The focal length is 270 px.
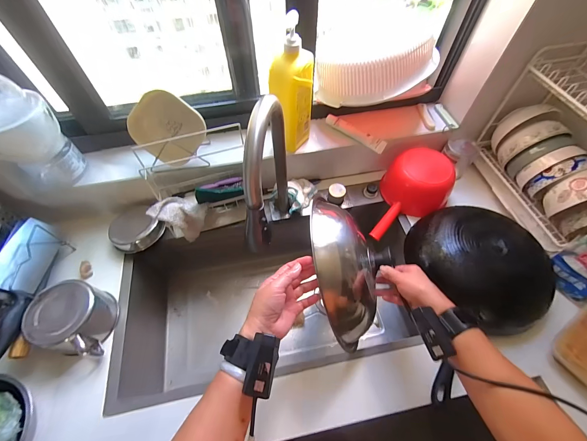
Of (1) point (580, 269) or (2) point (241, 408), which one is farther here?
(1) point (580, 269)

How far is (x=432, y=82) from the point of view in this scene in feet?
2.703

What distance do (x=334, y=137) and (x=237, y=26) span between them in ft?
1.128

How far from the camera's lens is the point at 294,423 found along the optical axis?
1.667 ft

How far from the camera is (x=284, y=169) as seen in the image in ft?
2.064

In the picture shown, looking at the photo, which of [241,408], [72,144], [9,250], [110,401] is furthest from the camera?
[72,144]

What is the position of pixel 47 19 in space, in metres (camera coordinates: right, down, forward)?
(-0.459, -0.373, 0.506)

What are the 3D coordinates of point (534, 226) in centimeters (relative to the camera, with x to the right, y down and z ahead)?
(58.4, 1.5, 67.4)

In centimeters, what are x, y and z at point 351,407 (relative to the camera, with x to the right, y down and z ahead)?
(11.1, 35.8, 52.2)

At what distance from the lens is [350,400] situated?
0.528 m

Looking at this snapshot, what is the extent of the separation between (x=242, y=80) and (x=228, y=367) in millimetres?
631

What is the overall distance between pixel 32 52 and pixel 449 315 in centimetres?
91.6

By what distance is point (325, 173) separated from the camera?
799 mm

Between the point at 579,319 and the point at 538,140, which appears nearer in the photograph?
the point at 579,319

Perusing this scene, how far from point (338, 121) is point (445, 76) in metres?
0.325

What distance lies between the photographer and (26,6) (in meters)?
0.488

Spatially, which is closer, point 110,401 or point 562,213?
point 110,401

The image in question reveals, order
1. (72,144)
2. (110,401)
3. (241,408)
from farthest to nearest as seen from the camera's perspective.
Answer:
(72,144) → (110,401) → (241,408)

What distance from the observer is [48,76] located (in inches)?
23.52

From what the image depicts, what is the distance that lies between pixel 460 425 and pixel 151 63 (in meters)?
1.022

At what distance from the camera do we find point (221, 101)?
0.693 metres

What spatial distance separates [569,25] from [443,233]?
1.891 ft

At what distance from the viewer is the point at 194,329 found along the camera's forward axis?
78.9 centimetres
